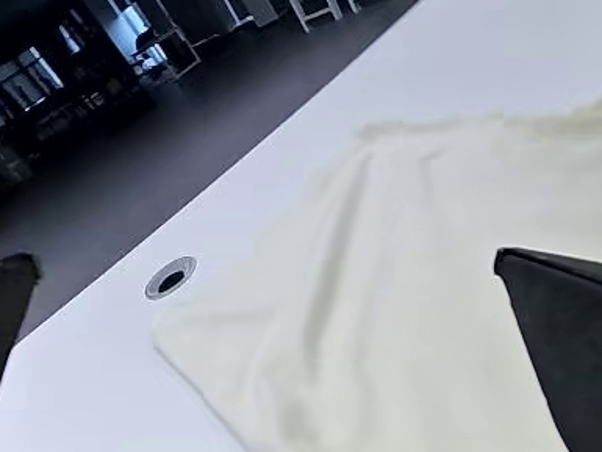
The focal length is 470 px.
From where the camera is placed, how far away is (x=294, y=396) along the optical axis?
29.1 centimetres

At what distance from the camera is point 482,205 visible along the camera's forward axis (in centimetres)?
37.3

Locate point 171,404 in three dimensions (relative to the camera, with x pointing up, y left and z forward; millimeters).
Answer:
(-135, 99, 351)

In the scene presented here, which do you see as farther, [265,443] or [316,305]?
[316,305]

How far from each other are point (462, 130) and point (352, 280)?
23.5cm

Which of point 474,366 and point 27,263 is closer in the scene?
point 27,263

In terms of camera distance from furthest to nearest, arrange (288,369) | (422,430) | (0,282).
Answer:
(288,369) → (422,430) → (0,282)

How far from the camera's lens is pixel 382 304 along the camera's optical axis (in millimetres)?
330

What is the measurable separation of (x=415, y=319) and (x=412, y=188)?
0.188 m

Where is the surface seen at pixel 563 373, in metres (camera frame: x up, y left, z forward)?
(-0.025, -0.044, 0.078)

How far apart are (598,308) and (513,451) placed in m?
0.161

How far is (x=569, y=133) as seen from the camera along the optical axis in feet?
1.298

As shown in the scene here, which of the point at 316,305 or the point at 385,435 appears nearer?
the point at 385,435

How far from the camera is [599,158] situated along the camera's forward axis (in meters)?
0.348

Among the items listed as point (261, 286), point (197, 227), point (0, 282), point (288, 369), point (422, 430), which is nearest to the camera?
point (0, 282)

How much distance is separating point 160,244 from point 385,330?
1.577 ft

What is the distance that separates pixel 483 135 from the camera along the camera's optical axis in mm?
471

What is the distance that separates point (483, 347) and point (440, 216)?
157 millimetres

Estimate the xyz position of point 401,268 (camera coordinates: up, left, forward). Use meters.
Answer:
(-0.032, -0.076, 0.356)

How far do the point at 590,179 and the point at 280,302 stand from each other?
24.9 cm

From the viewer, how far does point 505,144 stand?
0.435m

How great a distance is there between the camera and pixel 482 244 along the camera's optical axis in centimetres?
33.2

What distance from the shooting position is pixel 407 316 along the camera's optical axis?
1.005 feet
